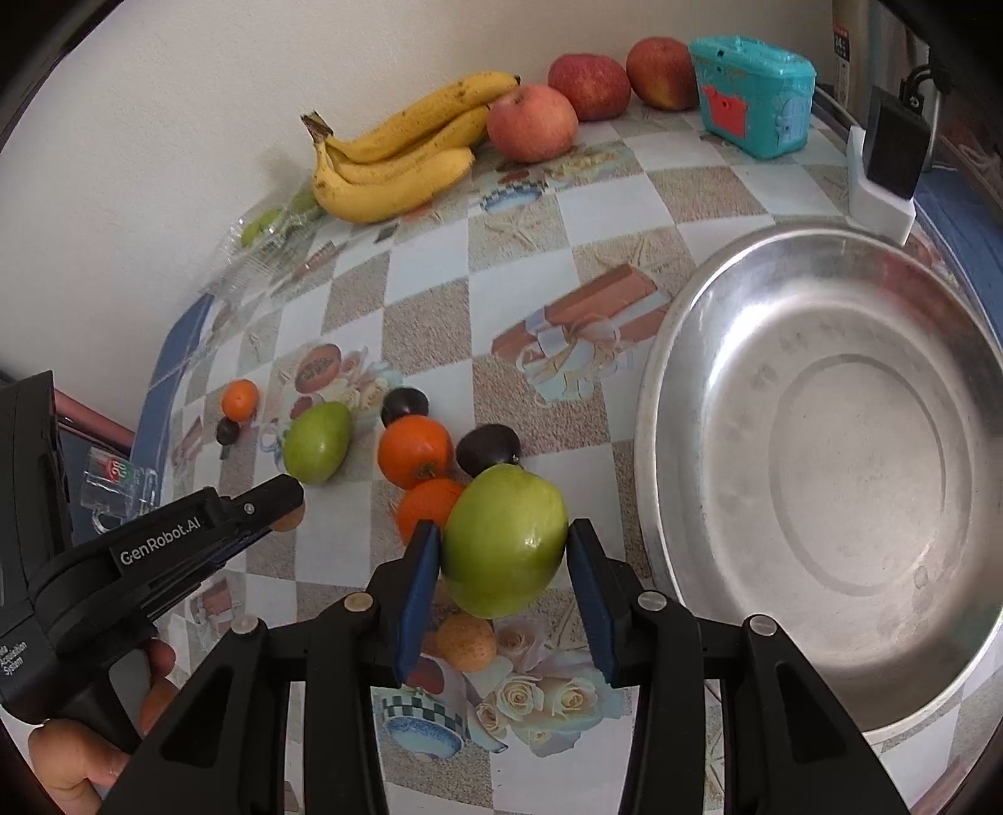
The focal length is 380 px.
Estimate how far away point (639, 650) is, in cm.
6.4
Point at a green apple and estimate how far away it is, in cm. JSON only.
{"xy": [506, 527], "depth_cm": 10.3}
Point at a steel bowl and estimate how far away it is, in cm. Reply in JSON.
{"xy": [820, 437], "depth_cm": 12.8}
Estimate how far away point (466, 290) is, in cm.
22.9
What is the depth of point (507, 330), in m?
0.208
